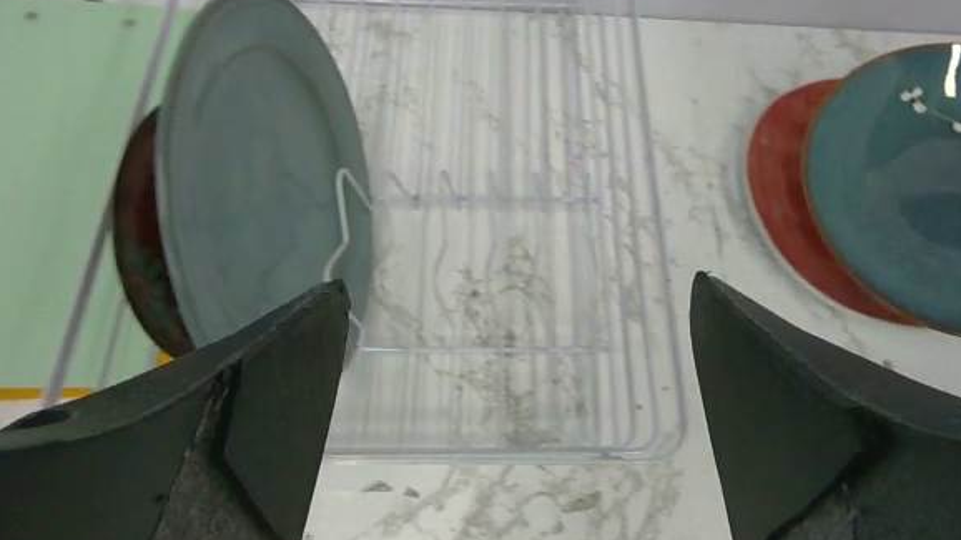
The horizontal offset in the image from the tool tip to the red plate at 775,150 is 20 cm to the right.
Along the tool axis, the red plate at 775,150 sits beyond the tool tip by 28 cm.
